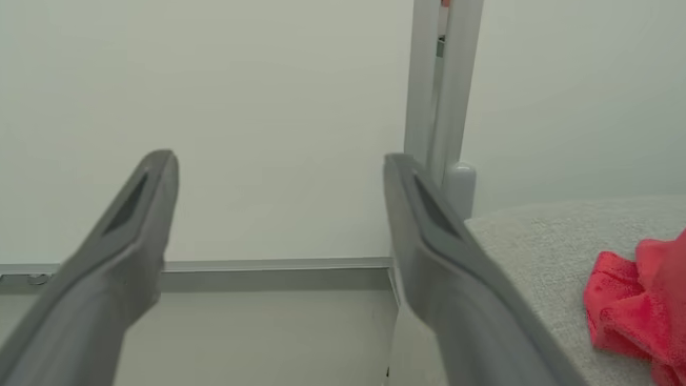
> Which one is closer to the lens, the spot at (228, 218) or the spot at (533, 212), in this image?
spot at (533, 212)
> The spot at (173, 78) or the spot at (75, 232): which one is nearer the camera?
spot at (173, 78)
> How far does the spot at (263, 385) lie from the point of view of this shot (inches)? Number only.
26.3
